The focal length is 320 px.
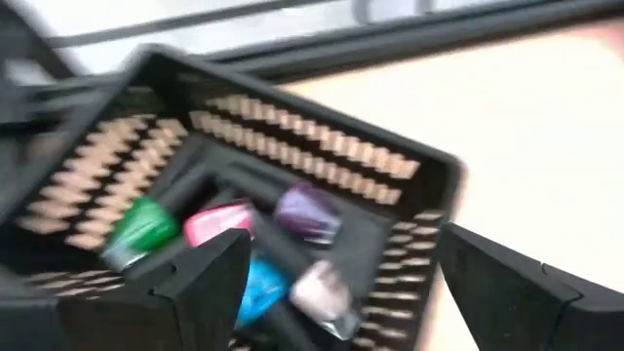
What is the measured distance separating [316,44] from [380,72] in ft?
0.15

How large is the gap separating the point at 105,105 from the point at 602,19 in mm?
325

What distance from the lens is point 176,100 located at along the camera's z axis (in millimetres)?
171

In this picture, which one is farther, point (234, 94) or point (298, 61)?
point (298, 61)

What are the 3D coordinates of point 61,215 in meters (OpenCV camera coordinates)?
(-0.112, 0.017, 0.138)

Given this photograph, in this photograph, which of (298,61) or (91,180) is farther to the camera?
(298,61)

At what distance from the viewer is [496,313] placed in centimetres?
7.7

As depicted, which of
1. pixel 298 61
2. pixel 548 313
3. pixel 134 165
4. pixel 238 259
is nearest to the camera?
pixel 548 313

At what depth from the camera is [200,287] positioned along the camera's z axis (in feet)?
0.22

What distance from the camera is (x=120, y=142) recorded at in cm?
15.8

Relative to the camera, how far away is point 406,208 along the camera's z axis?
151 mm

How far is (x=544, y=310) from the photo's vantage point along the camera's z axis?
0.207 ft

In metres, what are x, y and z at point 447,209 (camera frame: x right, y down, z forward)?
(0.048, 0.011, 0.113)

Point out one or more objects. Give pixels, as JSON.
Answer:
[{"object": "black box", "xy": [293, 185]}]

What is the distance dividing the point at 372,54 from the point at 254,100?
0.314ft

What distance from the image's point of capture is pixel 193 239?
0.481ft

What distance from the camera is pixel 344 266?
15.6 centimetres

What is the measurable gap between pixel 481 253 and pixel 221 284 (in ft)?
0.22
